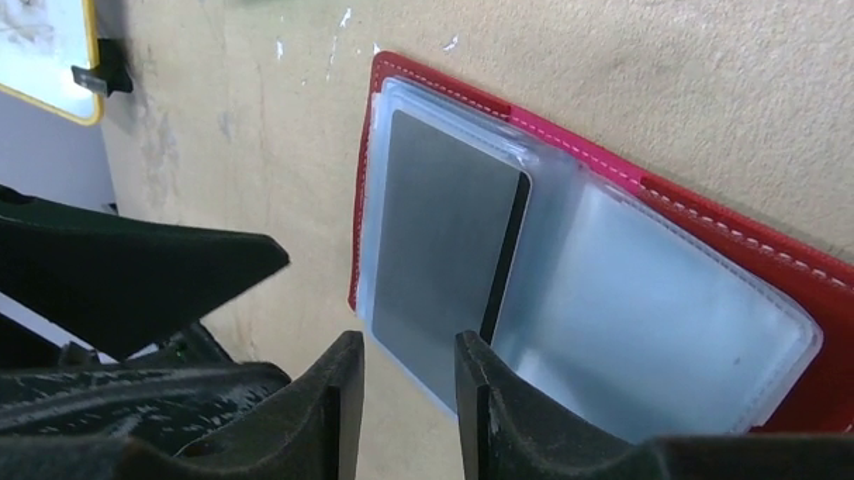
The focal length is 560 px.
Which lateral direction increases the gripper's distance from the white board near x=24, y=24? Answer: right
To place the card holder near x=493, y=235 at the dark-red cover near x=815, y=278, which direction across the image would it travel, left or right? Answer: right
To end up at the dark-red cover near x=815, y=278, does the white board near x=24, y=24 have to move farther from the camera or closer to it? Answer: closer
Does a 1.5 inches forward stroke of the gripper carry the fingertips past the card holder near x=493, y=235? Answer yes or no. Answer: yes
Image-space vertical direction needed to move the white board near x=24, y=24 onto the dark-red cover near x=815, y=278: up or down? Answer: down
